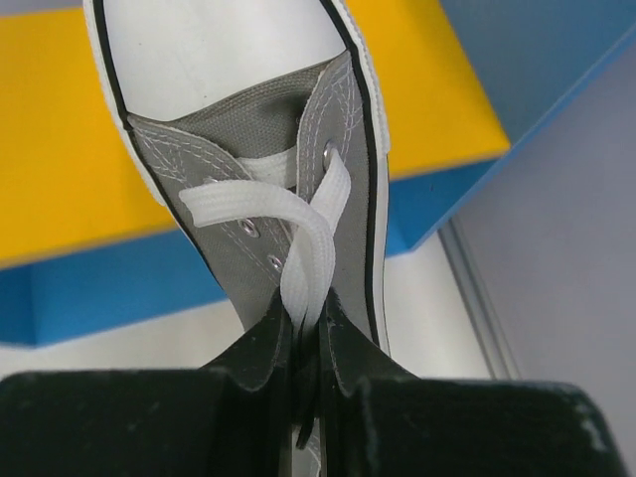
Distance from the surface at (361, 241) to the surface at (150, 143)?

Best guess: 8.0 centimetres.

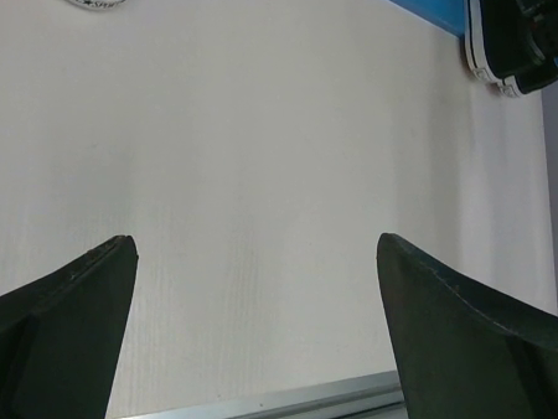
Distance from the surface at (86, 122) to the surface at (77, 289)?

Best guess: 21.5 centimetres.

